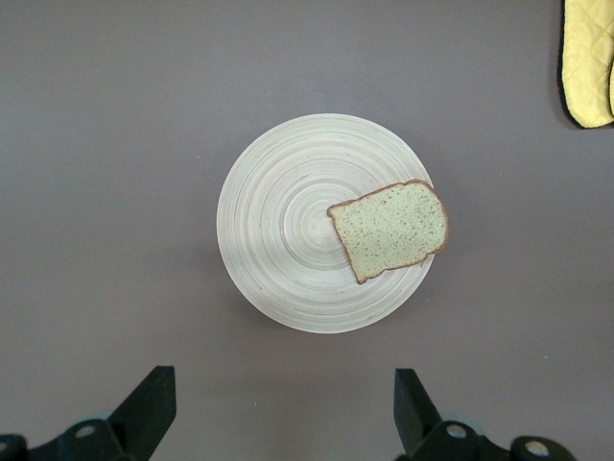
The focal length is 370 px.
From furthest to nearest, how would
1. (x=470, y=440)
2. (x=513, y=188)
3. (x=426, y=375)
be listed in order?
1. (x=426, y=375)
2. (x=513, y=188)
3. (x=470, y=440)

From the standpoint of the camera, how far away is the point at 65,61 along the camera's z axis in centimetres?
49.5

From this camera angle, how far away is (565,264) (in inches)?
21.23

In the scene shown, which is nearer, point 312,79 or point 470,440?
point 470,440

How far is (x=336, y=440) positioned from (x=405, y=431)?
1.746ft

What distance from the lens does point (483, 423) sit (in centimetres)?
58.9

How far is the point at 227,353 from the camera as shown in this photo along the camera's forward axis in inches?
22.47

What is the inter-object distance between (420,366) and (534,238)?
0.833ft

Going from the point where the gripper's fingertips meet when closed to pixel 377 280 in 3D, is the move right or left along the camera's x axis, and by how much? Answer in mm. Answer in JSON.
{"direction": "right", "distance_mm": 105}

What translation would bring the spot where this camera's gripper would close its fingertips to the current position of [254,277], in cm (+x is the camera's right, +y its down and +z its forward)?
(-6.8, -0.3, 36.1)

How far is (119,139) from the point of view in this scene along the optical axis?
51.4cm

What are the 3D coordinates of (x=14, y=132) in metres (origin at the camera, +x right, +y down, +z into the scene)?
(-0.409, -0.142, 0.511)

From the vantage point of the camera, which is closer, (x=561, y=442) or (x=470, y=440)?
(x=470, y=440)

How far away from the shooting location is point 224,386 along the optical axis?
57.9cm

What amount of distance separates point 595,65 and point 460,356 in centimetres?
44.1

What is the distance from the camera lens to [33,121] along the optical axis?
0.51m

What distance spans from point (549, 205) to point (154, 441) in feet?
1.87

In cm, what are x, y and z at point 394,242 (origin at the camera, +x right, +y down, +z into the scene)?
(11.3, 1.0, 49.5)

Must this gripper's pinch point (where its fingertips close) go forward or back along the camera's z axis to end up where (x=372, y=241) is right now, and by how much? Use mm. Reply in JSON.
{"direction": "forward", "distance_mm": 339}

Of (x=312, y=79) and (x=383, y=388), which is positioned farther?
(x=383, y=388)

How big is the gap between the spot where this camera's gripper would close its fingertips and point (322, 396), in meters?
0.46

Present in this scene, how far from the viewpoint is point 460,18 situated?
1.600 ft

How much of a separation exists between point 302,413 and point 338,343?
5.13 inches

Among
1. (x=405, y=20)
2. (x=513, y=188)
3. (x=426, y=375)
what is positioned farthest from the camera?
(x=426, y=375)

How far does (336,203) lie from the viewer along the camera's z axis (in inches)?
20.62

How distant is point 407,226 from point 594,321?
1.118ft

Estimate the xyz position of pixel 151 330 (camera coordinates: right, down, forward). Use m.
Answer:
(-0.242, 0.146, 0.563)
